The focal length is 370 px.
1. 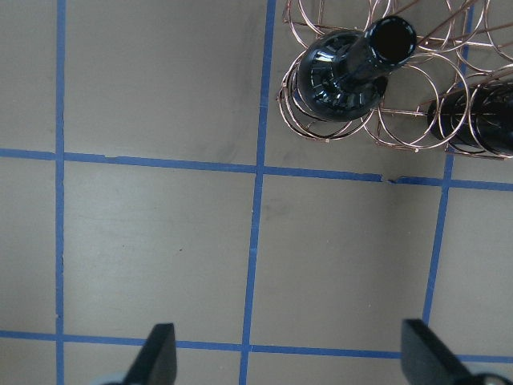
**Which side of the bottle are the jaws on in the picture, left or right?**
left

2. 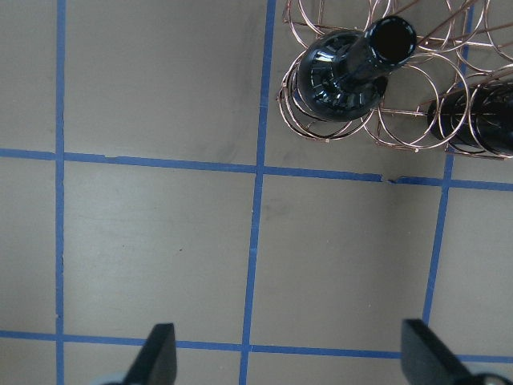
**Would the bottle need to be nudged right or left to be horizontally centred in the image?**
left

